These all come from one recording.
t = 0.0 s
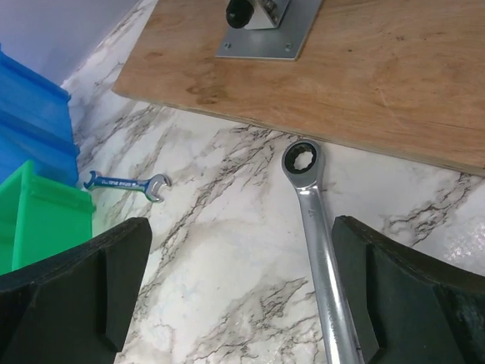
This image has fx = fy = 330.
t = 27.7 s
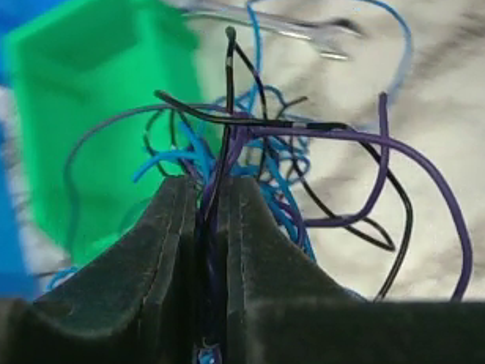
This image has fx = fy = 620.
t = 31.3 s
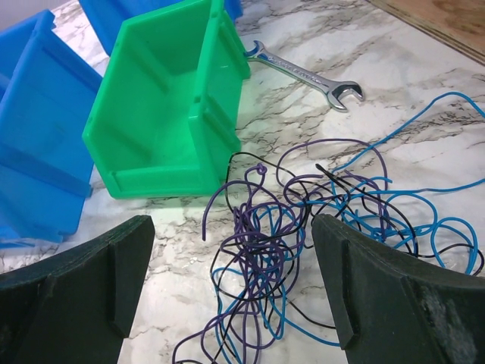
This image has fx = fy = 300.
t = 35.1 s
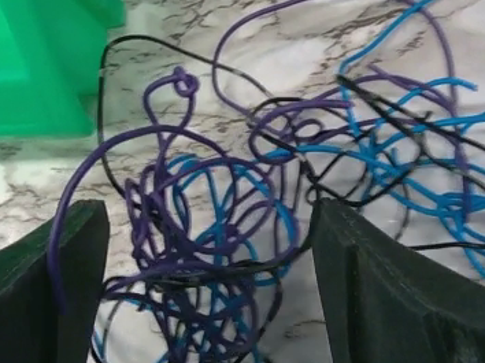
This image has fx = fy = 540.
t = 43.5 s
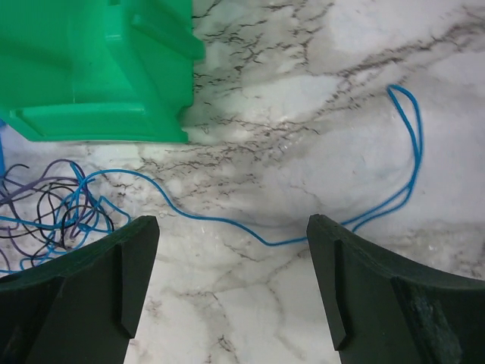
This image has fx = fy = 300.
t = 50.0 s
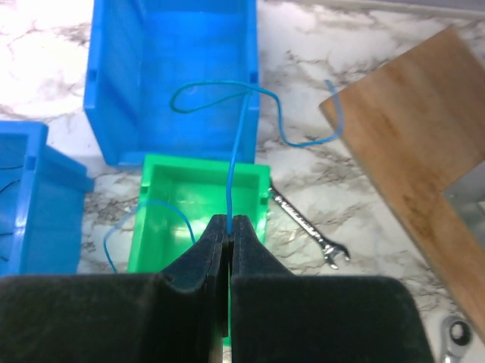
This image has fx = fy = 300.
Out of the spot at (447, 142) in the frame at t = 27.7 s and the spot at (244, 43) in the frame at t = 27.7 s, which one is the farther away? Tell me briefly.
The spot at (244, 43) in the frame at t = 27.7 s is the more distant one.
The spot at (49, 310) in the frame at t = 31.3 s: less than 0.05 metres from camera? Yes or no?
no
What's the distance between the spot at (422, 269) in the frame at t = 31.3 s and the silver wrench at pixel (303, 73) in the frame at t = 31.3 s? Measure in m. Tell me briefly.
Best guess: 0.248 metres.
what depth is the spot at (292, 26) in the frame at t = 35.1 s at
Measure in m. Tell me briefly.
Approximately 0.204 metres.
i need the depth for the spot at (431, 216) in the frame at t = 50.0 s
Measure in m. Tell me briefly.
Estimated at 0.352 metres.
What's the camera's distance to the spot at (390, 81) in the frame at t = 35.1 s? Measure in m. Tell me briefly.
That's 0.192 metres.
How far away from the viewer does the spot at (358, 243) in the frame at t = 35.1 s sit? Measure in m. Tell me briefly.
Estimated at 0.114 metres.
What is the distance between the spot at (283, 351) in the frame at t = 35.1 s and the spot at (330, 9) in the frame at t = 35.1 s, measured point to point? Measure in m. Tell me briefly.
Around 0.149 metres, point to point.
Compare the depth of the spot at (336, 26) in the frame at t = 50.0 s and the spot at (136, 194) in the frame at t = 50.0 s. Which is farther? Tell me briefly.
The spot at (336, 26) in the frame at t = 50.0 s is the more distant one.
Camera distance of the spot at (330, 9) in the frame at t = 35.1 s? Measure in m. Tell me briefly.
I'd estimate 0.202 metres.
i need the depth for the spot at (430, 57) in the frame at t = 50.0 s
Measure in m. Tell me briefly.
It's 0.391 metres away.
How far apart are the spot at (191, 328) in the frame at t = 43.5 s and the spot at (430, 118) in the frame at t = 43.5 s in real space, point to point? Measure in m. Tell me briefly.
Around 0.206 metres.
